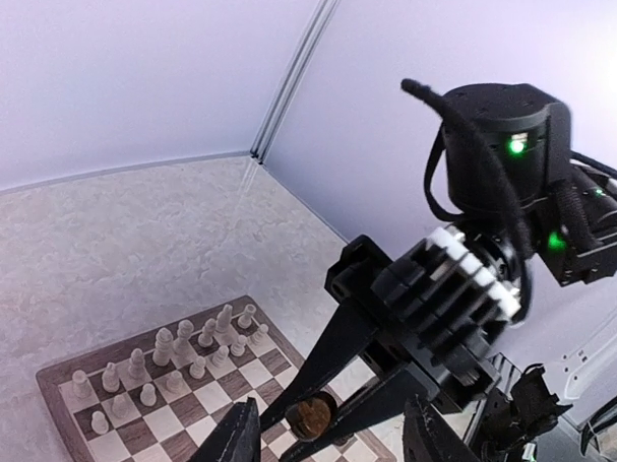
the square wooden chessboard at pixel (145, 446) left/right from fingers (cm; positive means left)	+16.4
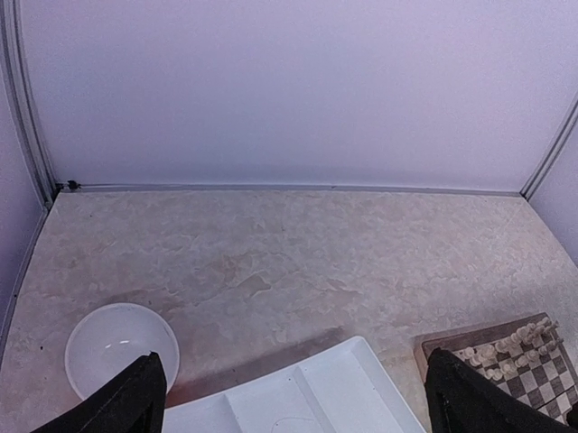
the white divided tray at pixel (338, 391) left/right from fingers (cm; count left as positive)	-5.3
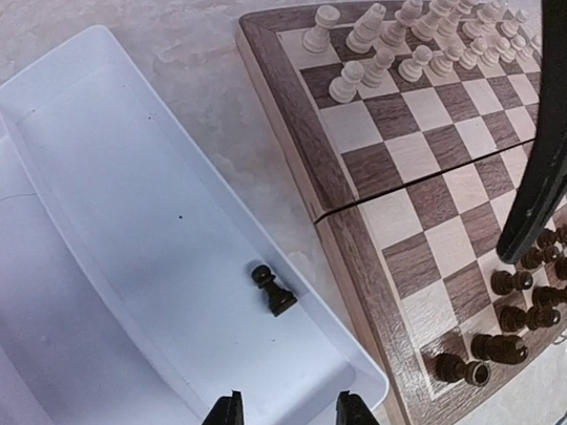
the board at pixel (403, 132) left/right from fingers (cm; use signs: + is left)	-7.3
